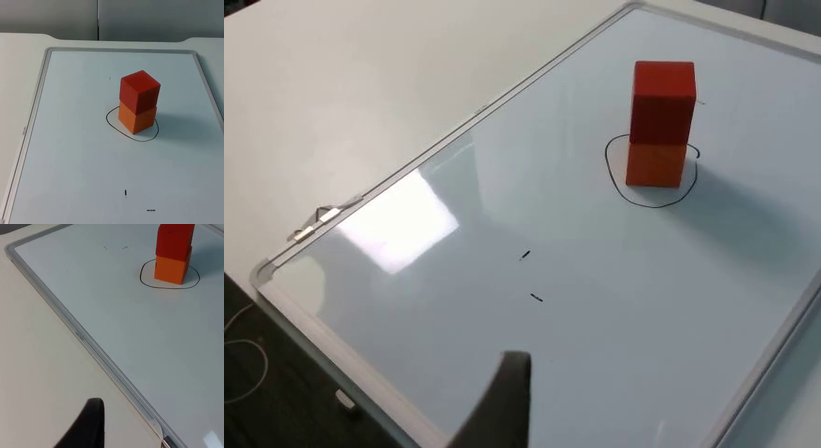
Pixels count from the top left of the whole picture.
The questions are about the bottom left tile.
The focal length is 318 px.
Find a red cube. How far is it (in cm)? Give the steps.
Location: (175, 235)
Edge pixels: (157, 233), (191, 240)
Size in the image = √((191 − 157)² + (240 − 233)²) = 35 px
Actual size ≈ 5.3 cm
Distance = focal length × actual size ÷ size in the image = 318 × 5.3 ÷ 35 = 48.2 cm
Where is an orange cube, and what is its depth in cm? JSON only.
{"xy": [172, 269], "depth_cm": 54.5}
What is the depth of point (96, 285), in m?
0.572
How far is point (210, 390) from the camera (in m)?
0.429
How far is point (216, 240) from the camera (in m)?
0.656
